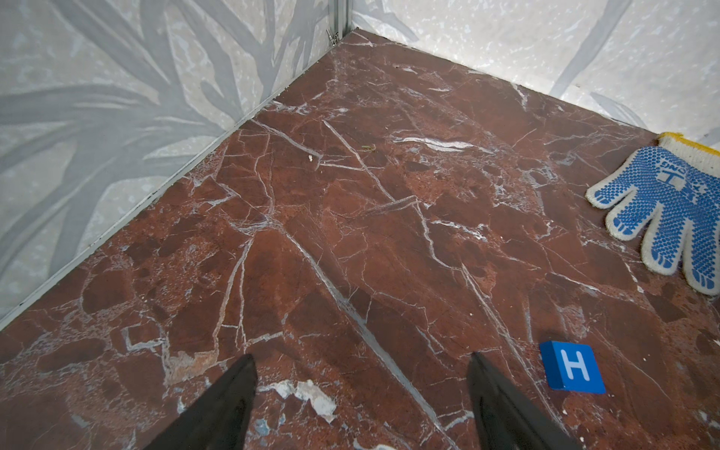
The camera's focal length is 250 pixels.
Input: Relative to the camera, is pixel 566,27 farther off than pixel 285,402? Answer in JSON.
Output: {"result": true}
Input: Report the depth value at pixel 69,120. (in m) Round it. Answer in JSON.
Output: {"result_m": 0.22}
Input: Say which is more distant from the camera: pixel 284,68 or pixel 571,313. Answer in JSON.
Output: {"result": "pixel 284,68"}
Input: Depth estimate for pixel 632,69, please. (in m) Round it. Answer in JSON.
Output: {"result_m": 0.35}
Input: Work out how far pixel 60,261 is from the camera's viewpoint. (in m) Round it. Answer in JSON.
Output: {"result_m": 0.25}
Input: how far between pixel 285,402 and pixel 632,69
(in m) Round it. Answer in JSON.
Output: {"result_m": 0.56}
